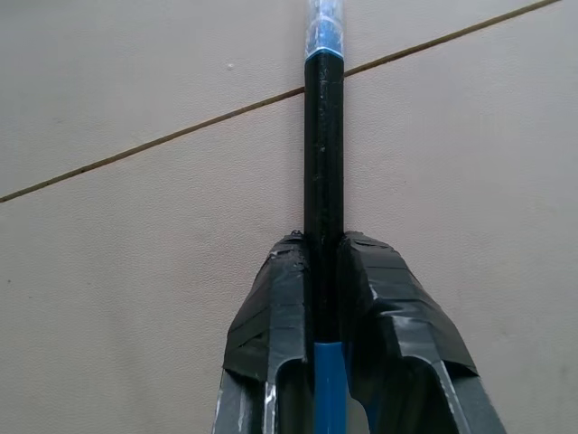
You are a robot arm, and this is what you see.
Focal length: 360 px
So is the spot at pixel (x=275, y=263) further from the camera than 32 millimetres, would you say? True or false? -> True
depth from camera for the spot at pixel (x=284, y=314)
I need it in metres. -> 0.062
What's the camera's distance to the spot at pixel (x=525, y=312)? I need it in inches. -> 4.0
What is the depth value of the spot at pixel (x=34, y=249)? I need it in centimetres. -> 11.6
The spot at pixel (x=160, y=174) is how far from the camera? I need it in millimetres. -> 117
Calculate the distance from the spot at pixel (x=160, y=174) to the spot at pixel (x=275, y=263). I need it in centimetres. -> 6.0
